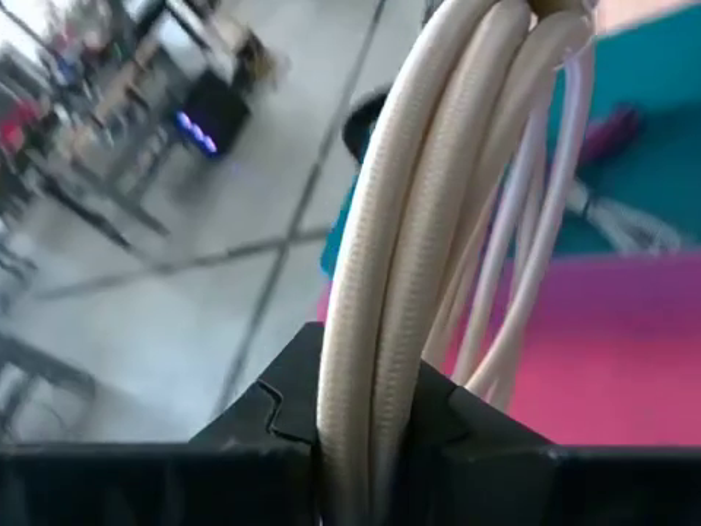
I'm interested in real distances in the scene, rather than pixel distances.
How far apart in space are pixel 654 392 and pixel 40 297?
4.88 metres

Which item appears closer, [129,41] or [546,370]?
[546,370]

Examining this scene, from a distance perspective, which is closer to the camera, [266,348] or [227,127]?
[266,348]

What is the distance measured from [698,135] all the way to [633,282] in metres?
0.15

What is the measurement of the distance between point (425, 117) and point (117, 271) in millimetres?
3807

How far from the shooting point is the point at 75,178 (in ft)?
10.23

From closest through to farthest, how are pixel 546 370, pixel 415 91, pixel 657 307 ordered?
1. pixel 415 91
2. pixel 657 307
3. pixel 546 370

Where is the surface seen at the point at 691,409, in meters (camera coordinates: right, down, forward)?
(0.166, 0.072, 0.245)

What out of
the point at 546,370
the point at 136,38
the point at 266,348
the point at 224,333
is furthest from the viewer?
the point at 136,38

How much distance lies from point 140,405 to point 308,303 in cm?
105.1

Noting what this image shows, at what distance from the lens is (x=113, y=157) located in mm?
3348

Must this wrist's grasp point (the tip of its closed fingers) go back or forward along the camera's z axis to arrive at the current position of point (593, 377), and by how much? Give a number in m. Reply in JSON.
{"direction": "forward", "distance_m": 0.169}

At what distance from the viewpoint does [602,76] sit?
36.0 cm

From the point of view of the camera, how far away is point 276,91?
11.830ft

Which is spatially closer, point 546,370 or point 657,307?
point 657,307

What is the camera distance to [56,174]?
10.471 feet

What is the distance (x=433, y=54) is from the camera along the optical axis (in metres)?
0.07

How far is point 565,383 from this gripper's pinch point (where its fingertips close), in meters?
0.22

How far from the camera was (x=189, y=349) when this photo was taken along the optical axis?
2.30 m

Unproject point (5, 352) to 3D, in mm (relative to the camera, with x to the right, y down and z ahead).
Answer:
(-1916, 499, 2437)

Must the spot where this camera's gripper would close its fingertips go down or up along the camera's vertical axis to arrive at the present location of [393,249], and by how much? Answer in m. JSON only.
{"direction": "up", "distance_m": 0.022}

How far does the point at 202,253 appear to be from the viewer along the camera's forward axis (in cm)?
282.6

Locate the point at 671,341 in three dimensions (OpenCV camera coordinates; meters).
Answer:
(0.169, 0.042, 0.264)

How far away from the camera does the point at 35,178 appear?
3.20 meters

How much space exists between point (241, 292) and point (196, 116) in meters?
1.59

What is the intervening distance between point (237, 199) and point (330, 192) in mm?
868

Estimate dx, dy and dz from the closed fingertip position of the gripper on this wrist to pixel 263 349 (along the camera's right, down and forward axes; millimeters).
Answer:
(-374, 350, 1880)
